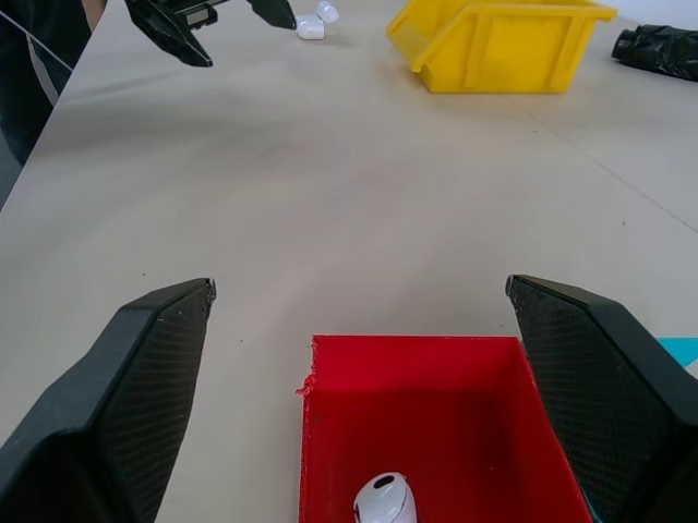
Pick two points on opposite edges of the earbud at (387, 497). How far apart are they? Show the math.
Real size: about 1.8 cm
Edges: (356, 497), (413, 497)
Apparent size = 413 - 356 = 57 px
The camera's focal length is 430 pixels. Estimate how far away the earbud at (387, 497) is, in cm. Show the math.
Distance from the camera = focal length * real size / apparent size = 430 * 1.8 / 57 = 13.6 cm
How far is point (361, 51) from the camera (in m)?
0.497
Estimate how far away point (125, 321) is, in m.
0.071
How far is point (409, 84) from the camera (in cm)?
42.9
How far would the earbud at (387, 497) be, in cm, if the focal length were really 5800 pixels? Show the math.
Distance from the camera = focal length * real size / apparent size = 5800 * 1.8 / 57 = 183.2 cm
